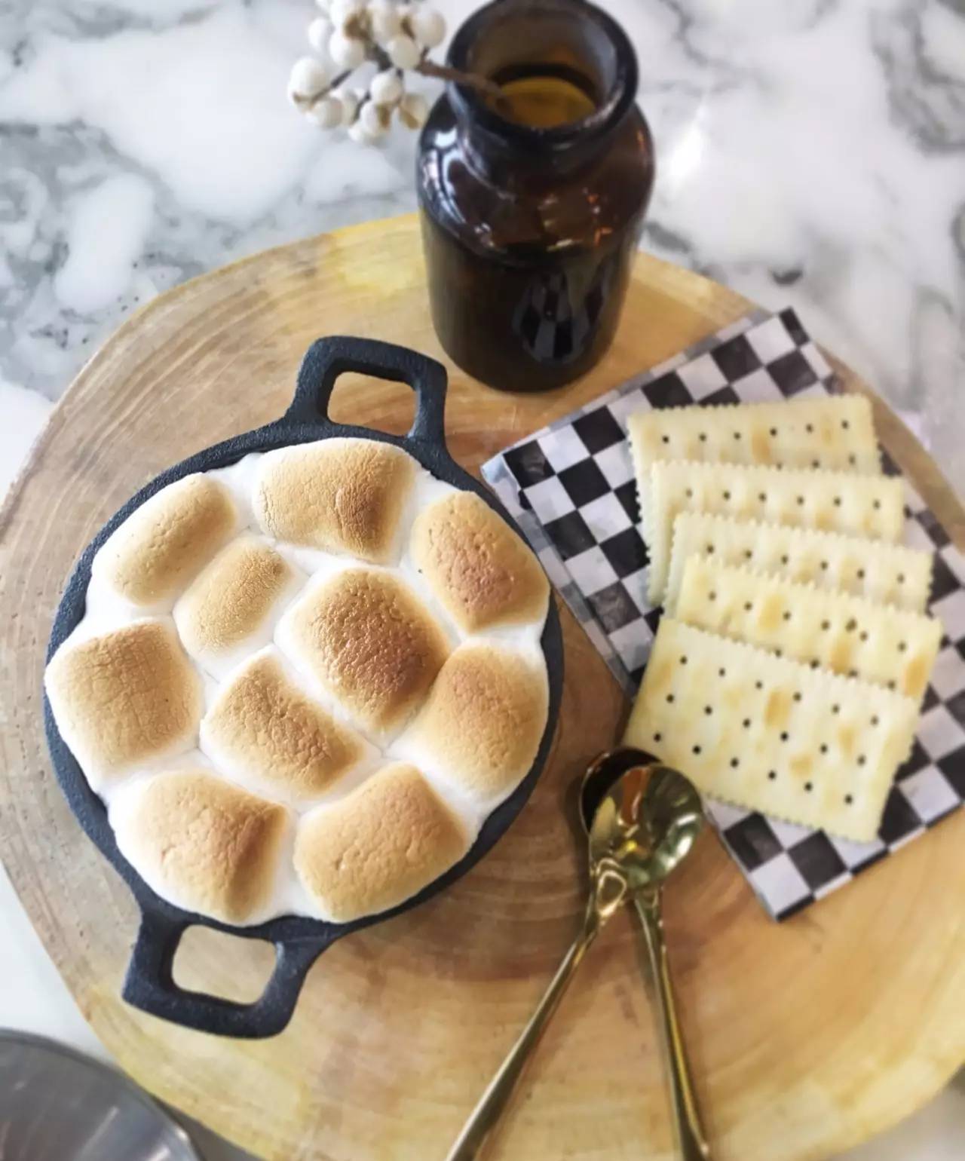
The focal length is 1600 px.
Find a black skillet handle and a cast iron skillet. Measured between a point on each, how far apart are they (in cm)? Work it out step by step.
Black skillet handle: pixel (203, 1006), depth ~ 35.8 cm
Cast iron skillet: pixel (90, 808), depth ~ 36.4 cm
Gap across the image ~ 5.1 cm
Depth gap = 36.4 - 35.8 = 0.6 cm
Total distance = sqrt(gap across the image**2 + depth gap**2) = sqrt(5.1**2 + 0.6**2) = 5.1 cm
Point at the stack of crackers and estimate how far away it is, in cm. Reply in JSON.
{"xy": [779, 608], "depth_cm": 40.1}
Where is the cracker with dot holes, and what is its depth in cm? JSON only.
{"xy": [773, 730], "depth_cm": 39.9}
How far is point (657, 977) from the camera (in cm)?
39.4
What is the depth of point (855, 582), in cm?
40.6
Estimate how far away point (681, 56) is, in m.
0.484
